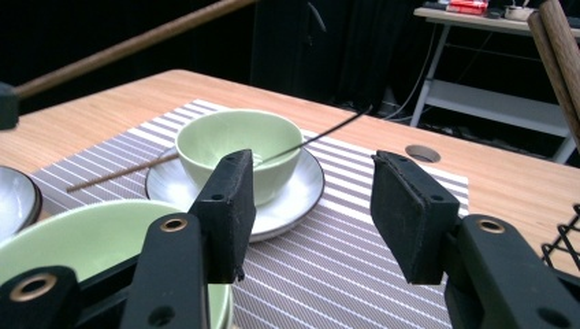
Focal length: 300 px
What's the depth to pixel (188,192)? approximately 314 mm
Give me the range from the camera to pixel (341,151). approximately 418 mm
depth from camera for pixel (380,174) approximately 98 mm
